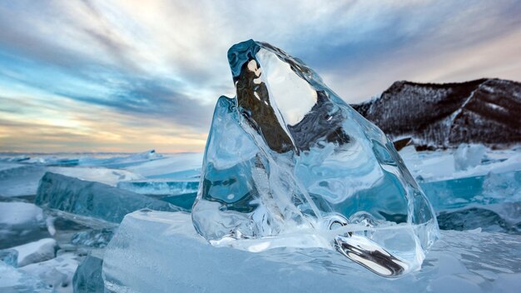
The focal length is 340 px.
true length of the ice shard near (x=305, y=170) (millimetres) = 430
the ice shard near (x=305, y=170) z distance from camera (millimetres) = 570
